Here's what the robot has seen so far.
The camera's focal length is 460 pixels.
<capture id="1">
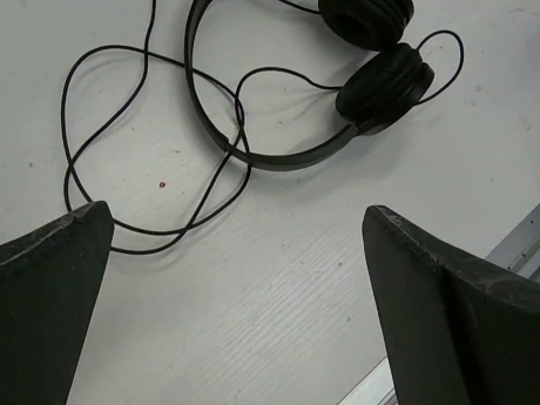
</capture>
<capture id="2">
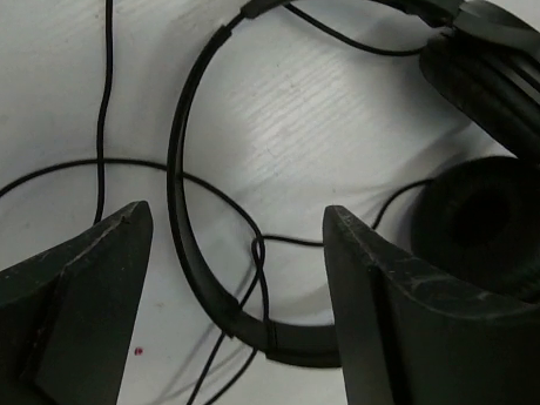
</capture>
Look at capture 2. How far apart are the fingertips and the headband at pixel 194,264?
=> roughly 6.3 centimeters
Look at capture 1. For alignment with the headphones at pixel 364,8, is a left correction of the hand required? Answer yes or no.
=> no
